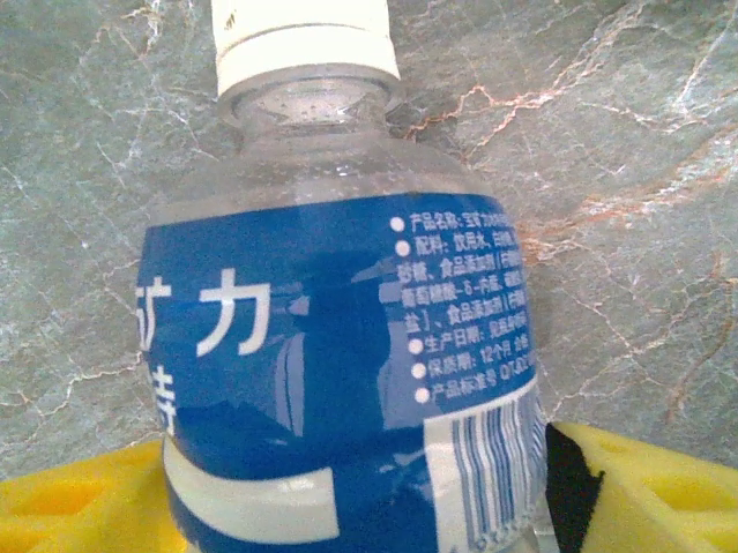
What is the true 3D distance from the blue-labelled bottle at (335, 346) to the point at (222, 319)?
That's roughly 0.6 in.

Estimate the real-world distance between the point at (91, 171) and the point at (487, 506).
My estimate is 4.3 in.

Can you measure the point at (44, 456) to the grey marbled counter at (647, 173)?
Best guess: 6.9 in.

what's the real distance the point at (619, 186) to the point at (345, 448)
I'd say 3.3 in.

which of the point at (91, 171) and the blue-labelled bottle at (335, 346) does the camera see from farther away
The point at (91, 171) is further.

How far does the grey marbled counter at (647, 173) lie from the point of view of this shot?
I'd say 4.0 in.

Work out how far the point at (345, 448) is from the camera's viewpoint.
Around 2.4 in.

